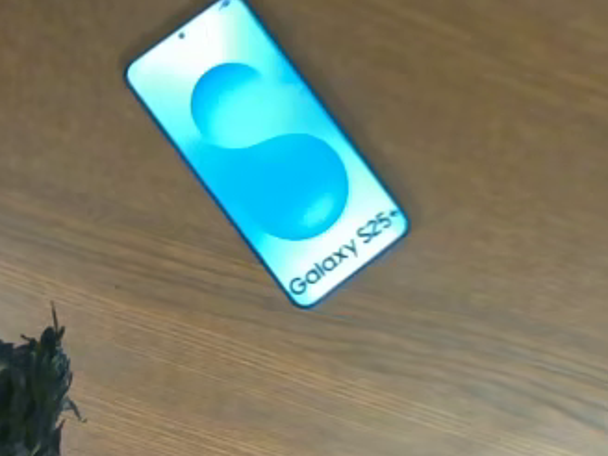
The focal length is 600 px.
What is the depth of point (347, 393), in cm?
32.1
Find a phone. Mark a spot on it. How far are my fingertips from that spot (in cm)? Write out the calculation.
Where the fingertips would meet: pixel (347, 384), depth ≈ 9.5 cm
Phone: pixel (280, 167), depth ≈ 31.6 cm
Forward = object depth − fingertip depth = 31.6 − 9.5 = 22.1 cm
Right of the fingertips ≈ -3.7 cm
Down from the fingertips ≈ -3.6 cm
Total distance = √(forward² + right² + down²) = √(22.1² + (-3.7)² + (-3.6)²) = 22.7 cm
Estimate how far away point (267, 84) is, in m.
0.318
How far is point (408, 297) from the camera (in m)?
0.327
